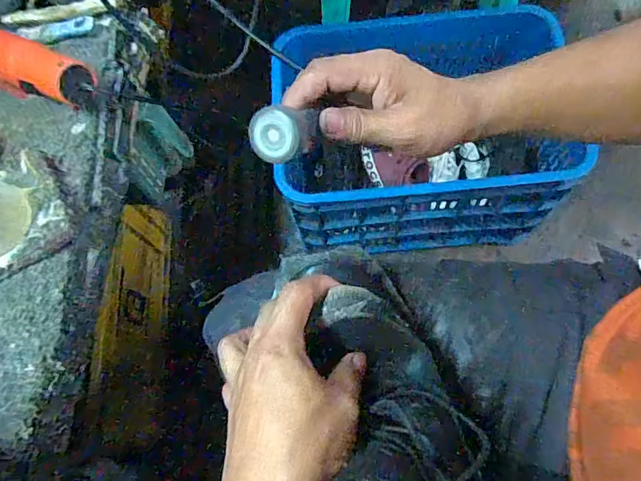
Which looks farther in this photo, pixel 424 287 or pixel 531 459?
pixel 424 287

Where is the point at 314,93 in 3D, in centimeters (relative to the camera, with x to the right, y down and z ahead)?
(-0.3, -9.4, 28.7)

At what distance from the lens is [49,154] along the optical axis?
1.378ft

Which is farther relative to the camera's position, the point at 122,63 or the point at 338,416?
the point at 122,63

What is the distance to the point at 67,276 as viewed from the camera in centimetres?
38.7

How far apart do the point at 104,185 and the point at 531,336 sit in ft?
1.353

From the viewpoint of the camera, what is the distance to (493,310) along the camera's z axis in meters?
0.385

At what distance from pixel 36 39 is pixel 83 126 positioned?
0.398 feet

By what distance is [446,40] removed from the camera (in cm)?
84.2

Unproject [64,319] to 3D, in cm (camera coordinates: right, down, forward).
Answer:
(-20.9, 6.5, 37.6)

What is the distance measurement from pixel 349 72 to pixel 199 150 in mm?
292

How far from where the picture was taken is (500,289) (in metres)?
0.396

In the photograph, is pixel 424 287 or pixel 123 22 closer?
pixel 424 287

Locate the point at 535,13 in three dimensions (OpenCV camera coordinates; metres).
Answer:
(0.394, -0.414, 0.798)

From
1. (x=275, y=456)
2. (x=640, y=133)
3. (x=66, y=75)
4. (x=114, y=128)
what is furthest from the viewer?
(x=114, y=128)

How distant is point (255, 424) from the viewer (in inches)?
9.12

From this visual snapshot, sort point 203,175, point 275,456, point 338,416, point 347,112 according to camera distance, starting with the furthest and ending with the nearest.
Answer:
1. point 203,175
2. point 347,112
3. point 338,416
4. point 275,456

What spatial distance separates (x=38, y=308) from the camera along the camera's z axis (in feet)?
1.229

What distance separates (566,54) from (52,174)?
17.45 inches

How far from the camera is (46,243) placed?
375mm

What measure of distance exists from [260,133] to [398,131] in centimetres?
9.7

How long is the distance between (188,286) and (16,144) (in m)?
0.202

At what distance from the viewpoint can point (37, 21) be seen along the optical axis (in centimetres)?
48.3
